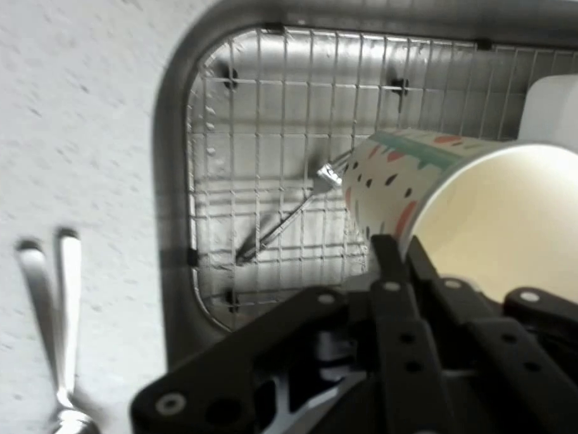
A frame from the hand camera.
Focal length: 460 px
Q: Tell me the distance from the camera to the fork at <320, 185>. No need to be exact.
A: The fork at <320, 185> sits 52 cm from the camera.
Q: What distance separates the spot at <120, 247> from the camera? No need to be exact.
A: Looking through the camera, the spot at <120, 247> is about 27 cm away.
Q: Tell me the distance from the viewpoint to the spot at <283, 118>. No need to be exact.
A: The distance between the lens and the spot at <283, 118> is 50 cm.
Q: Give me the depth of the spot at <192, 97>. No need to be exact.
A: The spot at <192, 97> lies at roughly 46 cm from the camera.
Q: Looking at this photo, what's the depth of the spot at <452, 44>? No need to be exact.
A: Seen from the camera, the spot at <452, 44> lies at a depth of 51 cm.
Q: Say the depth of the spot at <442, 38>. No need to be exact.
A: The camera depth at the spot at <442, 38> is 50 cm.
